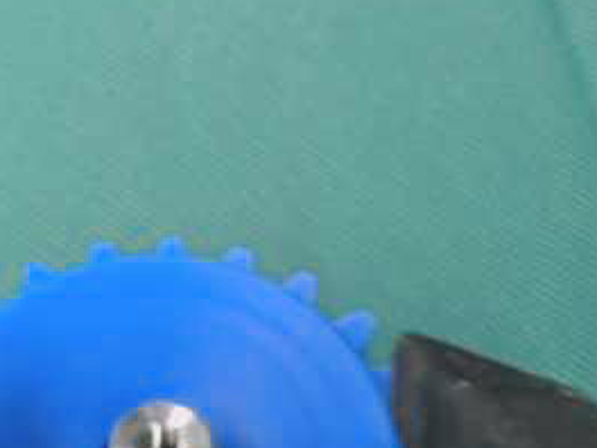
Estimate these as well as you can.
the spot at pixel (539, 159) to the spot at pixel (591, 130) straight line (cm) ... 1.1
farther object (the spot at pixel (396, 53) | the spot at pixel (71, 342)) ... spot at pixel (396, 53)
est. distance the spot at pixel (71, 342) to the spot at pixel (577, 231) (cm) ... 9.8
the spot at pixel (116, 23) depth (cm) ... 25.9
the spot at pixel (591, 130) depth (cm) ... 25.3
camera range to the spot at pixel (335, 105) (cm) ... 25.3
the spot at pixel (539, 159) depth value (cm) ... 24.9
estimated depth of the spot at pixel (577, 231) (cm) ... 24.3
